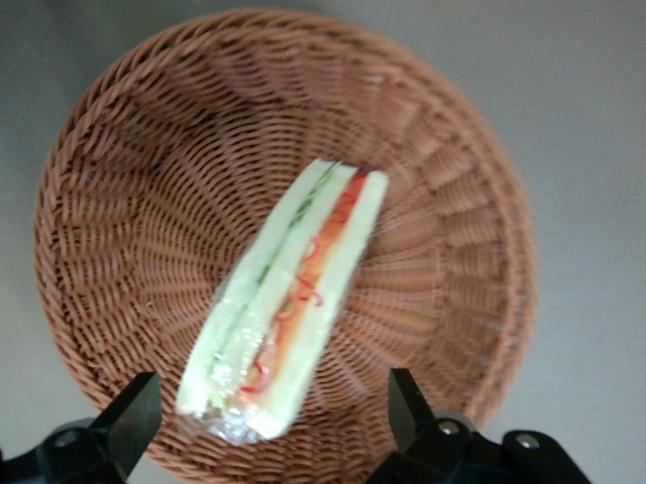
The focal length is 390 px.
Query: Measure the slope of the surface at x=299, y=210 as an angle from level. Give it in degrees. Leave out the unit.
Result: 49
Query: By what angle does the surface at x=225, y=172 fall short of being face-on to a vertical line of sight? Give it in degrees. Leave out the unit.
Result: 6
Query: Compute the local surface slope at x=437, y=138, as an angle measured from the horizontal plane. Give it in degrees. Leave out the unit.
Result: 62
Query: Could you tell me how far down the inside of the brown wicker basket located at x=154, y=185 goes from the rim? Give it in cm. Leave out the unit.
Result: 5.1
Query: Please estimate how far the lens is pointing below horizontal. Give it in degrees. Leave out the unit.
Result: 76
